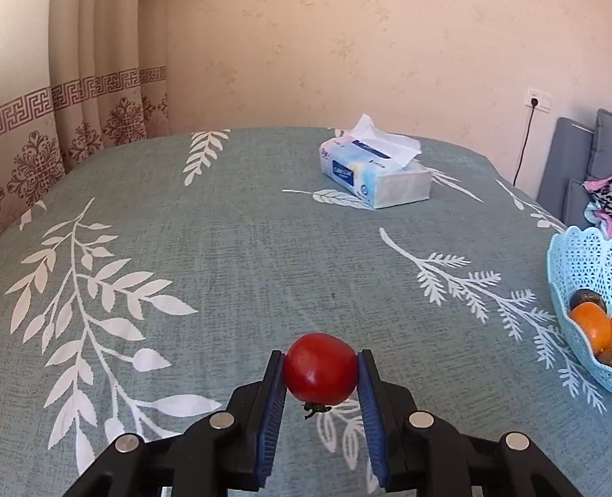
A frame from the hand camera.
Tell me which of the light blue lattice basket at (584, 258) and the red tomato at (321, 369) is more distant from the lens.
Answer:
light blue lattice basket
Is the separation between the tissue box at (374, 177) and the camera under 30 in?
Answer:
Yes
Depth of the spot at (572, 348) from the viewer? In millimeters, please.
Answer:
171
